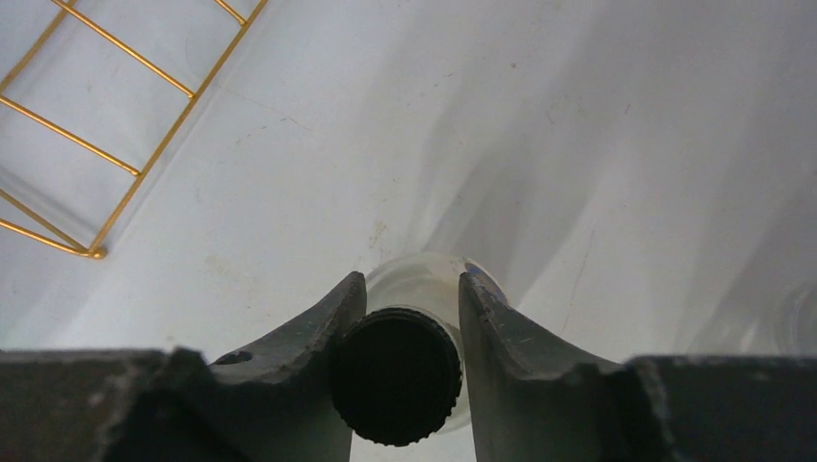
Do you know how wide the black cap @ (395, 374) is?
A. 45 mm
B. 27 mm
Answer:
B
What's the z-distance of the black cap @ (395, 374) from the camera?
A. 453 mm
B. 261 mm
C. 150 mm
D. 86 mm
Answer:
D
